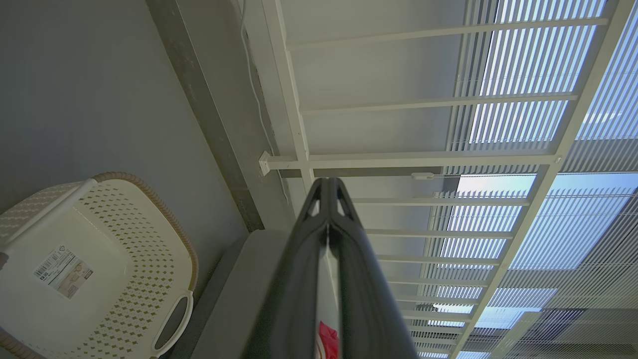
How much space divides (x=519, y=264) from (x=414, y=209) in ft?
2.360

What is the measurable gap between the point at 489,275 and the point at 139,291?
1458 mm

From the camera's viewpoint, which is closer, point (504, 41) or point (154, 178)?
point (154, 178)

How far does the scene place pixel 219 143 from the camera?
0.711m

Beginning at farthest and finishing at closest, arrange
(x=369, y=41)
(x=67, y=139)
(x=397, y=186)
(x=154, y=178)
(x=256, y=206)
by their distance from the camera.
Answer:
(x=397, y=186) > (x=256, y=206) > (x=369, y=41) > (x=154, y=178) > (x=67, y=139)

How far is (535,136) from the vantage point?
0.802 m

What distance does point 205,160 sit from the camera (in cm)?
70.9

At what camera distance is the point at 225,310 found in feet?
1.835

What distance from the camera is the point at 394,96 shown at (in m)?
0.934

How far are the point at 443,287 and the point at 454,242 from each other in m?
0.396

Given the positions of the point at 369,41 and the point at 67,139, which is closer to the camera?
the point at 67,139

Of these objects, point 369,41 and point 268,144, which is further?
point 268,144

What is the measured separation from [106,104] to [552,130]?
1202mm

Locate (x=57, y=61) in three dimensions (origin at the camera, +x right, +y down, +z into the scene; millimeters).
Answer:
(-411, -175, 359)

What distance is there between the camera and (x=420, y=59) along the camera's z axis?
841mm

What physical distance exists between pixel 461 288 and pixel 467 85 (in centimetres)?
114.1

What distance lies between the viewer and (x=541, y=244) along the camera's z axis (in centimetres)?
117.3

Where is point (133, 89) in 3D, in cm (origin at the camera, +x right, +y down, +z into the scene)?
(-38.2, -17.2, 49.1)

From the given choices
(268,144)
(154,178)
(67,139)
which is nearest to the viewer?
(67,139)

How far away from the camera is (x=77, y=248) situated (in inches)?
15.05

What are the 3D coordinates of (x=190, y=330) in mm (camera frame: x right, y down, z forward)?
(-299, 369, 552)

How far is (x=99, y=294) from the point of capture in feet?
1.357

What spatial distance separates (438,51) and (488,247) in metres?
0.905
